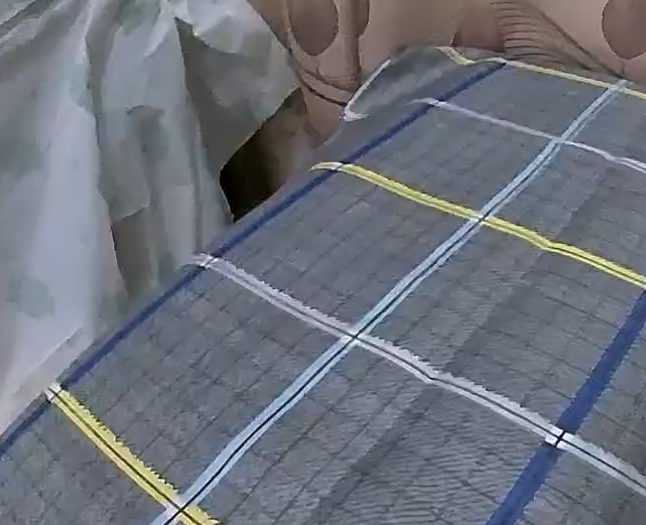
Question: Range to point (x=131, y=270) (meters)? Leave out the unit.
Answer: 0.748

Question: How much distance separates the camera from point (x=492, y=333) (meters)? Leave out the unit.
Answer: 0.265

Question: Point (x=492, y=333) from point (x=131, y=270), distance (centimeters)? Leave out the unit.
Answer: 58.0

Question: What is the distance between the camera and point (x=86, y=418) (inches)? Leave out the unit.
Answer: 10.4

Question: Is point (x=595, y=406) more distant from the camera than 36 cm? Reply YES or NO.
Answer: NO

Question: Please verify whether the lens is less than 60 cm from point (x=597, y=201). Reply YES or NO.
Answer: YES

